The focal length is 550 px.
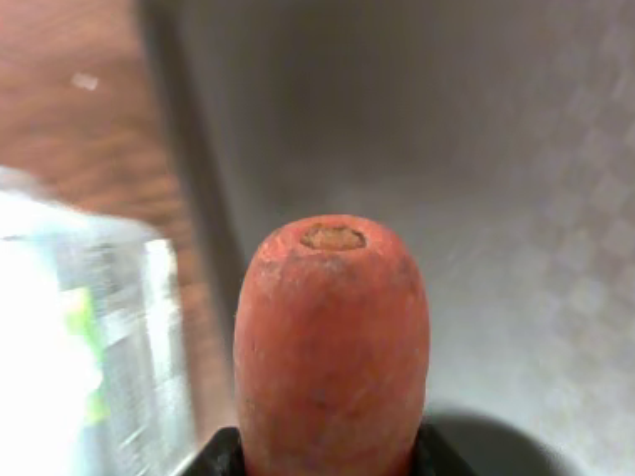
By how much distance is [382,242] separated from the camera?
0.080 metres

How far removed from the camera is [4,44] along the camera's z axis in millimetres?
248

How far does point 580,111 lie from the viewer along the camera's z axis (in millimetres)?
206

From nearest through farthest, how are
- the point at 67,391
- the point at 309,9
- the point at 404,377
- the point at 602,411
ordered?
the point at 404,377 → the point at 67,391 → the point at 602,411 → the point at 309,9

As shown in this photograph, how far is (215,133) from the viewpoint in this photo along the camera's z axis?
9.04 inches

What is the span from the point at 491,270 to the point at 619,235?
0.160ft

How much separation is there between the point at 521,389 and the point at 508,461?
2.9 centimetres

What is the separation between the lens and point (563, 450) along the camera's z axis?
205 millimetres

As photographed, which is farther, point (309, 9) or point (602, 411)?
point (309, 9)

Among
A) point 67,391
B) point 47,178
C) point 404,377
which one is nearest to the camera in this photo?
point 404,377

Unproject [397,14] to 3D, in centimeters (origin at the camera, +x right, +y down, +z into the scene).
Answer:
(3.2, -8.8, 21.8)

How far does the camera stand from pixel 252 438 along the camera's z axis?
0.080 m

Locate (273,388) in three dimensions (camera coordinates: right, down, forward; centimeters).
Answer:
(-0.6, 2.1, 7.5)

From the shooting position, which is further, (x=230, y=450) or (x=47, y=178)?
(x=47, y=178)

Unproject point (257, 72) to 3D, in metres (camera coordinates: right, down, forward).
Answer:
(-0.025, -0.067, 0.227)

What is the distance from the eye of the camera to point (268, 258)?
0.252 feet

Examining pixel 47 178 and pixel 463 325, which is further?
pixel 47 178

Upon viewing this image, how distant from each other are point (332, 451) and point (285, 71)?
7.08 inches

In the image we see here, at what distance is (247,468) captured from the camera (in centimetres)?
8.4

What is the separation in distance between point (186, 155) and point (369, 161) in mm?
75

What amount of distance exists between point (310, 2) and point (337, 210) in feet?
0.277

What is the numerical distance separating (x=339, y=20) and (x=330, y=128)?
4.3 centimetres

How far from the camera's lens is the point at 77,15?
242mm
